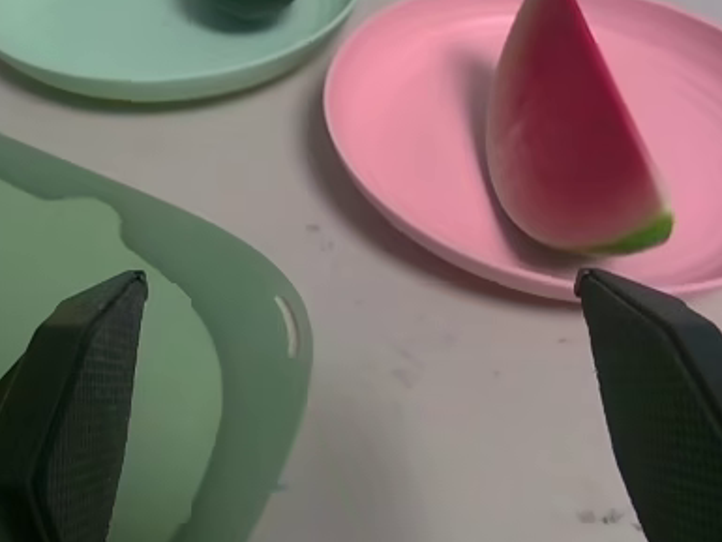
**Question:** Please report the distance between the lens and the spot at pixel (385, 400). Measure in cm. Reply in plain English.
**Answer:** About 23.5 cm from the camera.

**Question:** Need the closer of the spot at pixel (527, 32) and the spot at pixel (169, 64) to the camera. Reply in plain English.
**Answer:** The spot at pixel (527, 32) is closer.

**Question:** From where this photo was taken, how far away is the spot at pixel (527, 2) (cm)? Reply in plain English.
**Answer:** Estimated at 27.6 cm.

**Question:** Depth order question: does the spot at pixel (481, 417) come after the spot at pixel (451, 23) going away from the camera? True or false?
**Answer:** false

